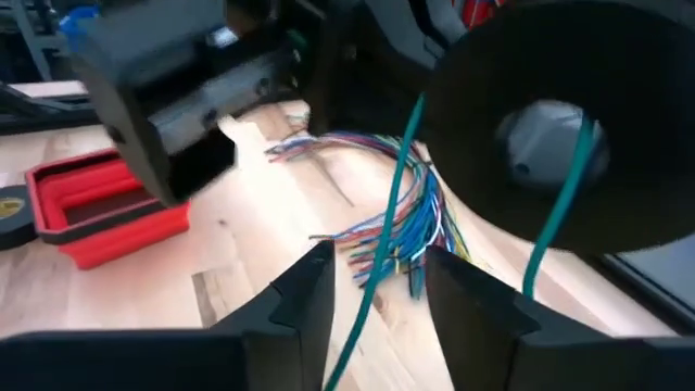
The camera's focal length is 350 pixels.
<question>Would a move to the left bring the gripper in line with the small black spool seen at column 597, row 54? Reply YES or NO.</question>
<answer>NO.</answer>
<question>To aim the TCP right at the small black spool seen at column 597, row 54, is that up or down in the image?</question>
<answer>Up.</answer>
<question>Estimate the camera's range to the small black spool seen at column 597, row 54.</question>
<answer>0.064 metres.</answer>
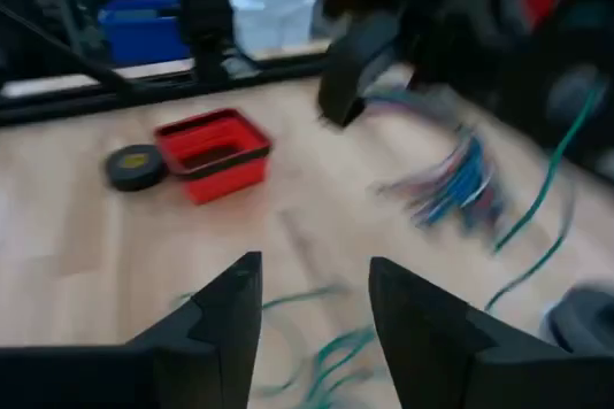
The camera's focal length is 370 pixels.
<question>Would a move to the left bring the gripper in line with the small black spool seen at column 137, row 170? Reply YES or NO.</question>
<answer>YES.</answer>
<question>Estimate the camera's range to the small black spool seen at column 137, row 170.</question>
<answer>0.439 metres.</answer>
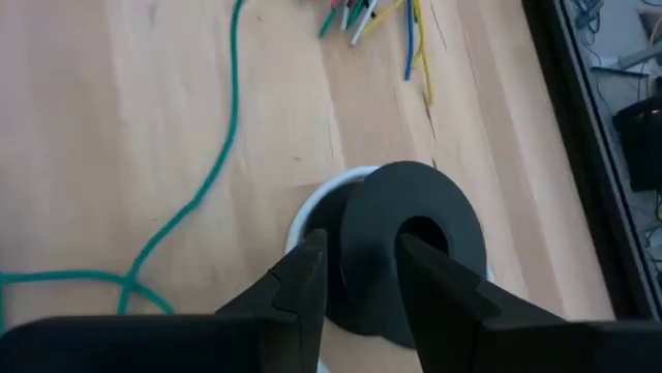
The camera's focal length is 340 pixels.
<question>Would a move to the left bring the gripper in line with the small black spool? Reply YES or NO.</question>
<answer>NO.</answer>
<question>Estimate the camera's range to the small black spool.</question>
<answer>0.122 metres.</answer>
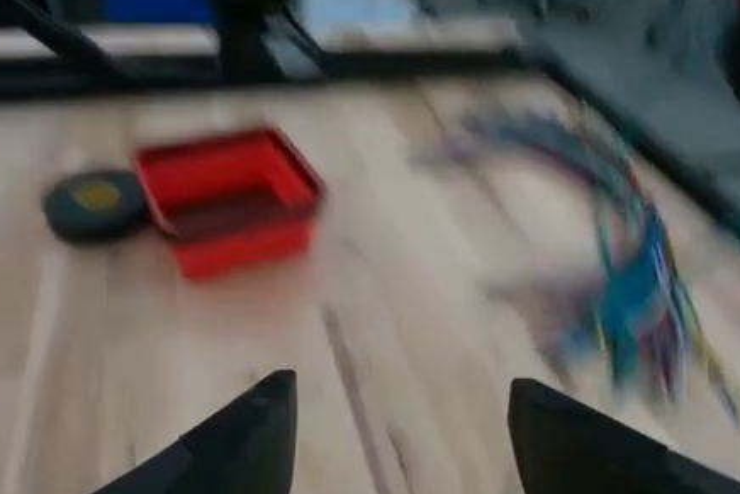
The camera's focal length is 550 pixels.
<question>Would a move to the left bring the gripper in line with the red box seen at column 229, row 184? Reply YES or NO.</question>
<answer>YES.</answer>
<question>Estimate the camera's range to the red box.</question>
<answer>0.441 metres.</answer>
